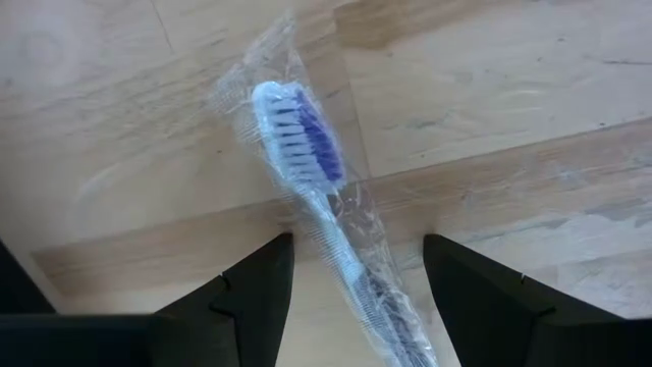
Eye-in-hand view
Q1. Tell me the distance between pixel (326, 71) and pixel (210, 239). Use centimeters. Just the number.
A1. 6.3

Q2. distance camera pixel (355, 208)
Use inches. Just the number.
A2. 3.9

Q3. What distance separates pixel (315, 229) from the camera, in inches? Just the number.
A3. 4.1

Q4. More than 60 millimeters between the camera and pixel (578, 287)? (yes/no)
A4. Yes

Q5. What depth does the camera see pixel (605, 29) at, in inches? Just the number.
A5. 3.1

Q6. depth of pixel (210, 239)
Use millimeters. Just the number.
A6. 106

